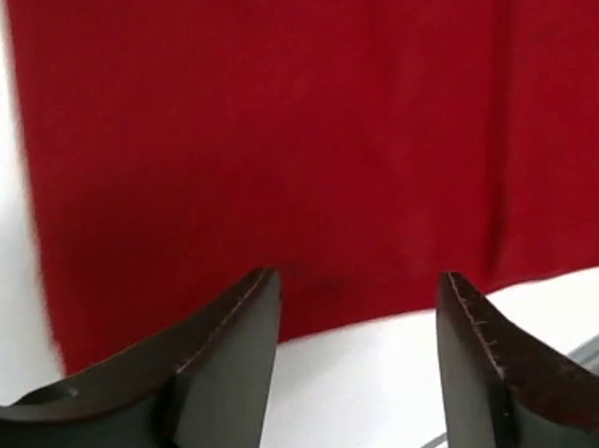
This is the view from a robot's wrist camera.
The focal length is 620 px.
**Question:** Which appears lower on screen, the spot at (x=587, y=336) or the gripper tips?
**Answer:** The spot at (x=587, y=336).

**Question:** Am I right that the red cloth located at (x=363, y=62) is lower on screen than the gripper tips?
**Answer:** No.

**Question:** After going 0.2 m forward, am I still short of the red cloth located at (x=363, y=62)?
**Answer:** No.

